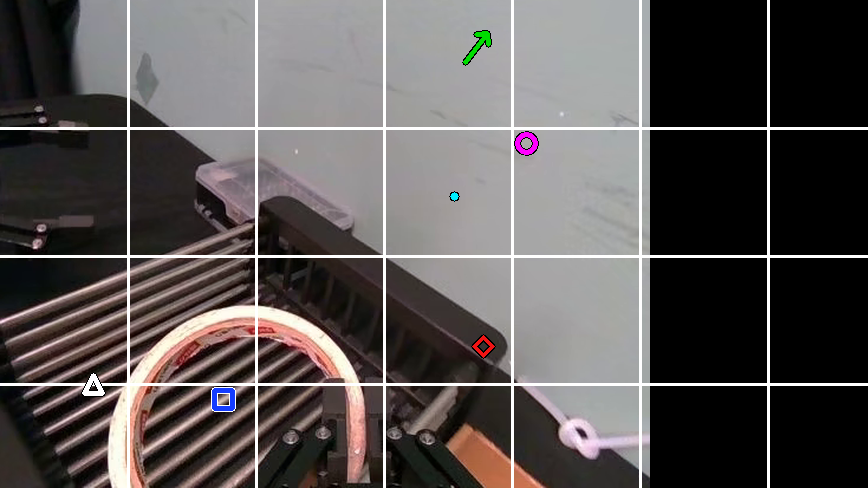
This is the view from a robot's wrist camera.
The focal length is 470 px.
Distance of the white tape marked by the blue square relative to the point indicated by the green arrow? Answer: 12.2 inches
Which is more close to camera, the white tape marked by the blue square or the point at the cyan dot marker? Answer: the white tape marked by the blue square
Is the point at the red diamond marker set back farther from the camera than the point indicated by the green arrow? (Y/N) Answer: N
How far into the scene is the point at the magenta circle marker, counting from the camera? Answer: 12.7 inches
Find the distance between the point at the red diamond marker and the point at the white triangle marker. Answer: 9.9 inches
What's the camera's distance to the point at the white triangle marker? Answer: 12.0 inches
